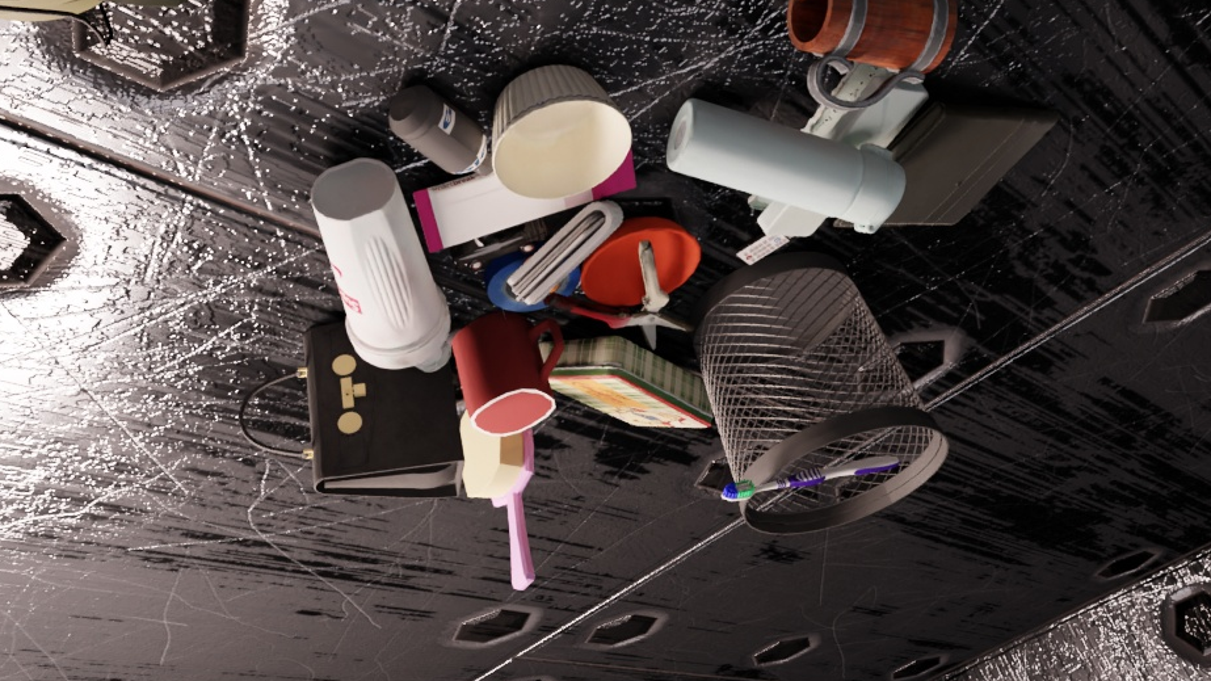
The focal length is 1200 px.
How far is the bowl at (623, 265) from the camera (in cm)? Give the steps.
Edge pixels: (583, 264), (699, 263)
Actual span across the view ≈ 11.4 cm
Span in pixels = √((699 - 583)² + (264 - 263)²) = 116 px
Depth = focal length × actual span / span in pixels = 1200 × 11.4 / 116 = 117.9 cm
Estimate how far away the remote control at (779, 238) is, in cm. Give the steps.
Edge pixels: (737, 257), (821, 216)
Actual span across the view ≈ 9.6 cm
Span in pixels = √((821 - 737)² + (257 - 216)²) = 93 px
Depth = focal length × actual span / span in pixels = 1200 × 9.6 / 93 = 123.9 cm
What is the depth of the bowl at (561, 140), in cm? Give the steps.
Edge pixels: (491, 135), (632, 135)
Actual span across the view ≈ 11.5 cm
Span in pixels = 632 - 491 = 141 px
Depth = focal length × actual span / span in pixels = 1200 × 11.5 / 141 = 97.9 cm
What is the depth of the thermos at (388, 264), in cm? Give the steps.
Edge pixels: (353, 159), (425, 372)
Actual span across the view ≈ 19.8 cm
Span in pixels = √((425 - 353)² + (372 - 159)²) = 225 px
Depth = focal length × actual span / span in pixels = 1200 × 19.8 / 225 = 105.6 cm
